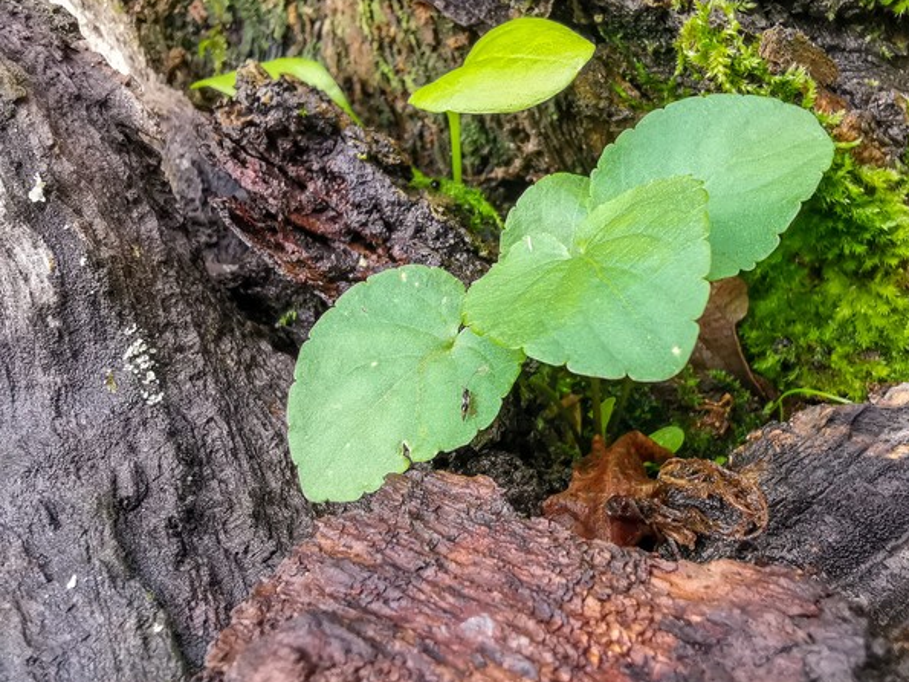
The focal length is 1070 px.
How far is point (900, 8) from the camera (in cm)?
19.8
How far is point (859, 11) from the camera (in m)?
0.201
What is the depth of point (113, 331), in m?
0.179
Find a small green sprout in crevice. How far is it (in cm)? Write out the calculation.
Location: (506, 75)
Endpoints: (431, 112), (581, 35)
Span in pixels = sqrt((581 - 431)**2 + (112 - 35)**2) = 169 px
Physical span ~ 3.0 cm
Depth = focal length * physical span / span in pixels = 1070 * 3.0 / 169 = 19.0 cm
